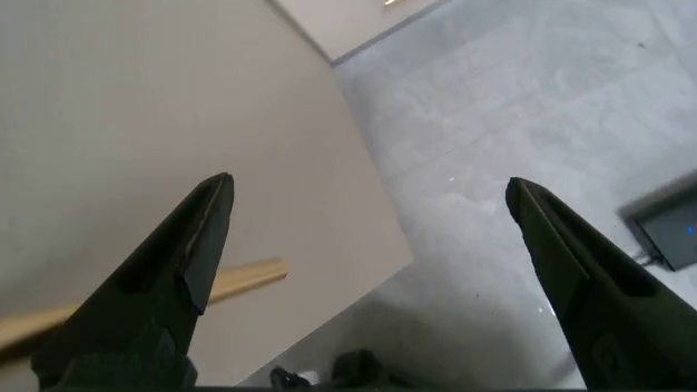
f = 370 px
The surface at column 609, row 74 lies at roughly 0.64 m from the camera.
Taking depth into account, the surface at column 542, row 369 and the surface at column 423, row 119 are 0.50 m apart.
The camera is separated from the surface at column 462, row 360 by 0.68 m.
Measured point to point, the surface at column 448, row 55 and the surface at column 540, row 138 are 0.24 m apart.
The surface at column 542, row 369 lies at roughly 0.64 m from the camera.
The camera is separated from the surface at column 423, row 119 by 0.74 m.
From the viewpoint of this photo, the surface at column 540, row 138 is 0.67 m away.
From the viewpoint of this photo, the surface at column 448, row 55 is 0.73 m away.
